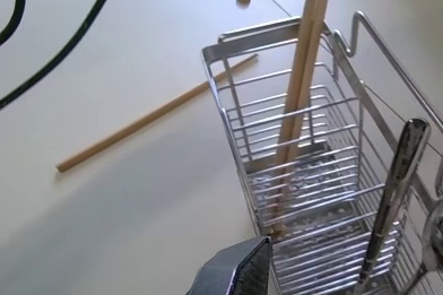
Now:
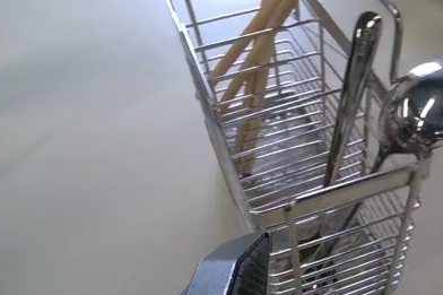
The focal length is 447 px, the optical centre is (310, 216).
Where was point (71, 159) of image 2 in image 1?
[106, 199]
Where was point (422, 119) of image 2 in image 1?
out of view
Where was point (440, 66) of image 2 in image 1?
out of view
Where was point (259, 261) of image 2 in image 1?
on the gripper
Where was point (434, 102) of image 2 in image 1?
out of view
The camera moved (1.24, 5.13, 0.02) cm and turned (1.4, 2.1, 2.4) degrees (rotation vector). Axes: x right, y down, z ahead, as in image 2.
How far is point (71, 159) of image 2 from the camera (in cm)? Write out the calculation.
In image 1: (106, 199)
Lens distortion: small
With the camera's turn undone = (106, 199) rotated by (-1.4, -2.1, -2.4) degrees = (86, 219)
Disparity in y = 219 - 159 = 60 px
Pixels from centre = 219 - 216 = 3 px
Depth = (focal length * move down - pixels from centre * move ahead) / disparity = (447 * 5.13 - 3 * 0.02) / 60 = (2293.11 - 0.06) / 60 = 2293.05 / 60 = 38.2 cm
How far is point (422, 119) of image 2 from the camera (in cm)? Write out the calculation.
In image 1: out of view, so can't triangulate
Depth by eye: about 18.5 cm
